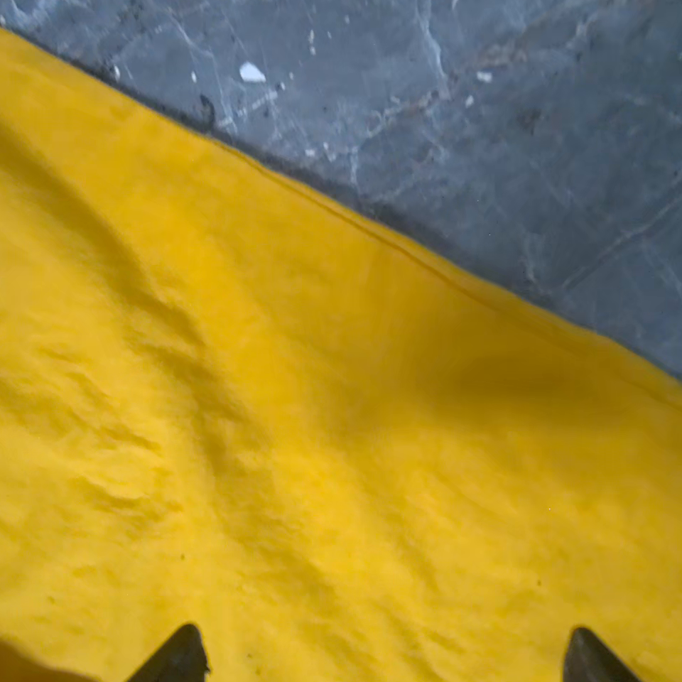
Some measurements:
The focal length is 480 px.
**Question:** Advance the TCP 4 centimetres along its approach direction: would it remain short of the cloth at (119,399)? Reply YES or NO.
**Answer:** YES

**Question:** sideways + vertical offset from gripper axis to the cloth at (119,399)
**Answer:** left by 10.2 centimetres, up by 0.3 centimetres

